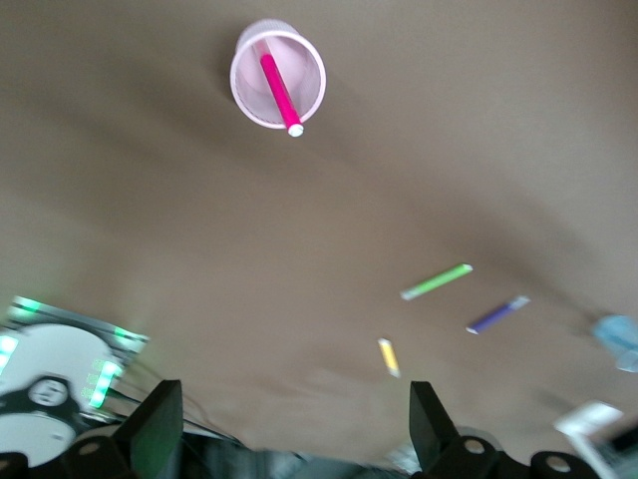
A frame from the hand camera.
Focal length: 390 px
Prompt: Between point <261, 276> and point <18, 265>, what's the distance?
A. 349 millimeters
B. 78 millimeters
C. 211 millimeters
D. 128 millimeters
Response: A

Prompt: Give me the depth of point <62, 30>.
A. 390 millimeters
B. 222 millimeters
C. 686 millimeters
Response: A

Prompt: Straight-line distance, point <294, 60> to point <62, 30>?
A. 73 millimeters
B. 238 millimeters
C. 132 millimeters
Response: B

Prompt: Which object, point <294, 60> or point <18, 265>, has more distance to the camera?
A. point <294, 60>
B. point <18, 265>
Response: B

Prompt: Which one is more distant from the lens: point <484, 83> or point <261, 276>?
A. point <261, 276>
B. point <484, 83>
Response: A

